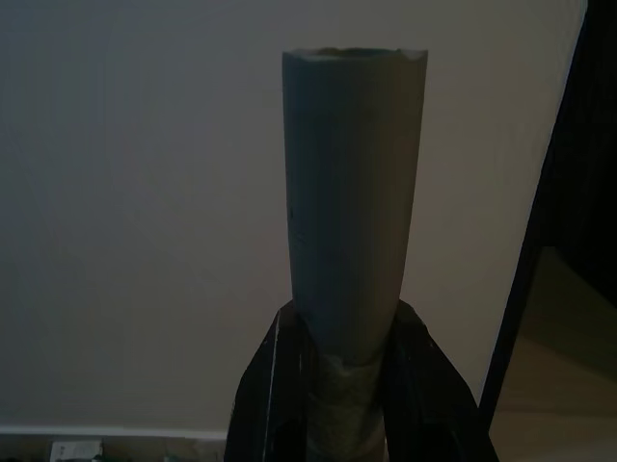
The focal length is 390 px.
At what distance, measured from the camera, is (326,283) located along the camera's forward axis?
7.4cm

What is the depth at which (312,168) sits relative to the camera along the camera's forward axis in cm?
6.6

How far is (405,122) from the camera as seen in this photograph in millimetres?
64

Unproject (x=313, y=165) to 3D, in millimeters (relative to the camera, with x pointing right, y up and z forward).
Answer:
(1, 11, 66)

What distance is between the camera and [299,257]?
0.077m

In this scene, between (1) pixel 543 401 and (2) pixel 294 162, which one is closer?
(2) pixel 294 162

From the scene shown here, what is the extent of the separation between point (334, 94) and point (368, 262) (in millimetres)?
30

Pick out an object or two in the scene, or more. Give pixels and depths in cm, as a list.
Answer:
- broom handle [351,193]: 6.5 cm

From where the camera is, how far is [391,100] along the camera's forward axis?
61 millimetres

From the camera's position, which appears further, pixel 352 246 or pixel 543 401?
pixel 543 401

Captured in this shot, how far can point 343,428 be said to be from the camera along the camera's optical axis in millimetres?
89

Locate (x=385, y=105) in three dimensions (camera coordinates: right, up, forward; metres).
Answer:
(0.012, 0.019, 0.061)

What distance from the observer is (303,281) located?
7.8 cm

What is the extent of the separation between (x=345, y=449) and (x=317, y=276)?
46 millimetres

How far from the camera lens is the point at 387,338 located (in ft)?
0.275

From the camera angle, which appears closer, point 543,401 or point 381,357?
point 381,357

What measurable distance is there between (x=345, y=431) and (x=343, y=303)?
36 millimetres
